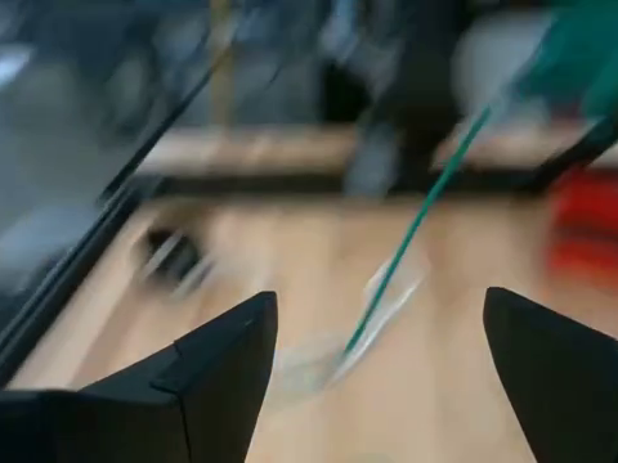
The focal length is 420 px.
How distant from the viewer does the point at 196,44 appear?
7.665ft

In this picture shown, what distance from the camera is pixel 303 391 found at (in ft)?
1.09

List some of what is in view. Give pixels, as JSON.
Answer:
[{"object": "cord", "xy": [412, 232]}]

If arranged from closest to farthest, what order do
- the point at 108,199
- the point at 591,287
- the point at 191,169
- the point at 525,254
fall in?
1. the point at 591,287
2. the point at 525,254
3. the point at 108,199
4. the point at 191,169

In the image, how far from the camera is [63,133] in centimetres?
260.6

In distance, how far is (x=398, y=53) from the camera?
1.321 ft

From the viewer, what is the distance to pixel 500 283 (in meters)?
0.39

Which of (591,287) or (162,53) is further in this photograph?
(162,53)

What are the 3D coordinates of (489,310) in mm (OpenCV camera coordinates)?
(46, 20, 103)

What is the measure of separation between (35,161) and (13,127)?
0.58 metres

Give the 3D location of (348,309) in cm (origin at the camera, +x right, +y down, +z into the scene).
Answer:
(3.8, 7.3, 38.9)

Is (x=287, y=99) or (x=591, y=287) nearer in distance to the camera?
(x=591, y=287)

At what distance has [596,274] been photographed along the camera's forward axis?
37.5 cm

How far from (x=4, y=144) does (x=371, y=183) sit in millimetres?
2767

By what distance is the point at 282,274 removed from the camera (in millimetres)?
434

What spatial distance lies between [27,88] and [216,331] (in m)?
3.95

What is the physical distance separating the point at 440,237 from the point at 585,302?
15.3 centimetres

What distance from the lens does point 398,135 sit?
1.495 feet
